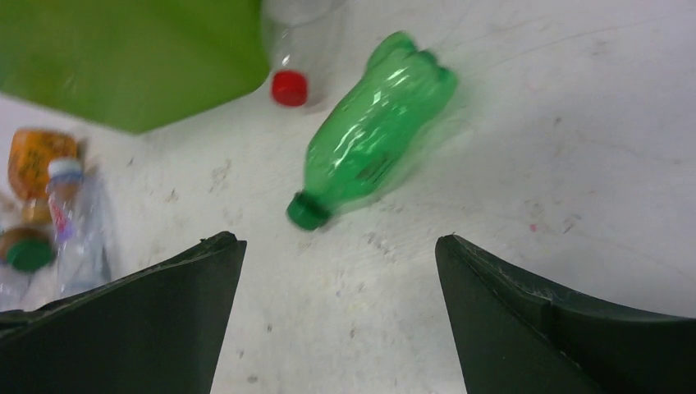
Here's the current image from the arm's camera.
**To drag the green bottle at (402, 93) away from the red cap at (288, 88), should I pull it rightward in the picture?**
yes

**In this frame rotated by 180 degrees, is the red cap at (288, 88) to the right or left of the green bottle at (402, 93)?**
right

